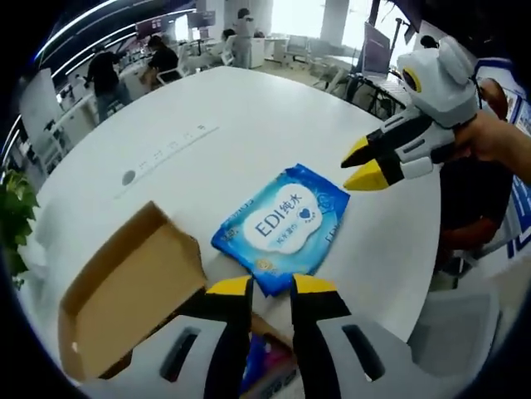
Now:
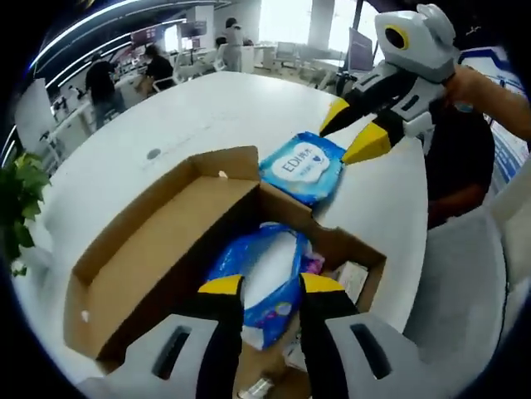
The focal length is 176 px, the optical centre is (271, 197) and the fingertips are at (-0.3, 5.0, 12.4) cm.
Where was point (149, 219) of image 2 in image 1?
[126, 259]
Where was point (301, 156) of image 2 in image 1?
[284, 209]
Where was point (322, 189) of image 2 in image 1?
[304, 262]
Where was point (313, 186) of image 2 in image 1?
[292, 259]
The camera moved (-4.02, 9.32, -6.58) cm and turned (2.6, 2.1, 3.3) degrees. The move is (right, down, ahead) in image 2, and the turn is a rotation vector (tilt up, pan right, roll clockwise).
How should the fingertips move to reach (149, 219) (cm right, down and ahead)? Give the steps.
Same point in image 1: (126, 259)
Lens distortion: too large to triangulate
Estimated depth ≈ 21.8 cm
Right of the camera ≈ -18.6 cm
Down from the camera ≈ 3.3 cm
Offset = (right, down, depth) - fingertips = (-18.6, 3.3, 21.8) - (-0.3, 5.0, 12.4) = (-18.3, -1.7, 9.4) cm
Would closing now pinch that exact spot? no
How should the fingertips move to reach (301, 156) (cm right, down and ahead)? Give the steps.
Same point in image 1: (284, 209)
Lens distortion: small
Corrected for the turn = (284, 209) rotated by (-2.6, -2.1, -3.3) degrees = (278, 216)
Disparity in y = 216 - 156 = 60 px
Pixels from centre = 216 - 197 = 19 px
Depth = (focal length × move down - pixels from centre × move ahead) / disparity = (176 × 9.32 - 19 × (-6.58)) / 60 = (1640.32 - (-125.02)) / 60 = 1765.34 / 60 = 29.4 cm
Right of the camera ≈ 5.1 cm
Down from the camera ≈ -7.1 cm
Offset = (right, down, depth) - fingertips = (5.1, -7.1, 29.4) - (-0.3, 5.0, 12.4) = (5.4, -12.1, 17.0) cm
Would closing now pinch that exact spot? no
